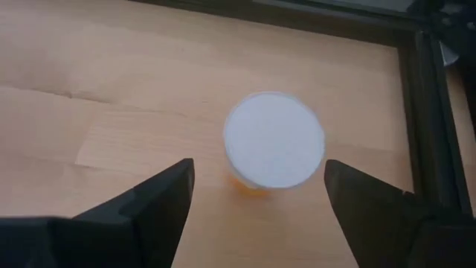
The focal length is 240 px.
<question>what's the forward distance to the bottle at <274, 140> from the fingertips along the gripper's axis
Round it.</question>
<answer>1 centimeter</answer>
